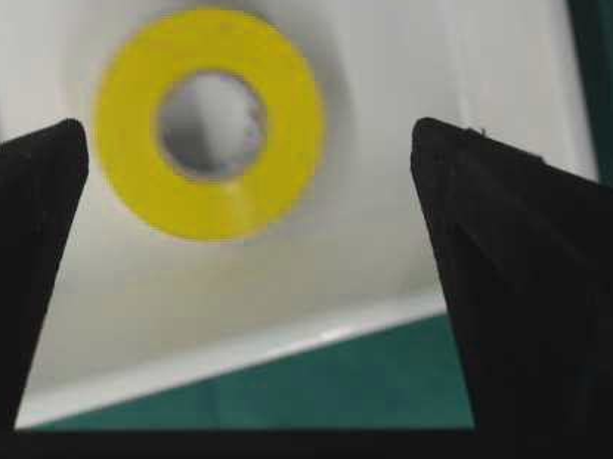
**the yellow tape at column 210, row 123, width
Answer in mm. Digits only.**
72

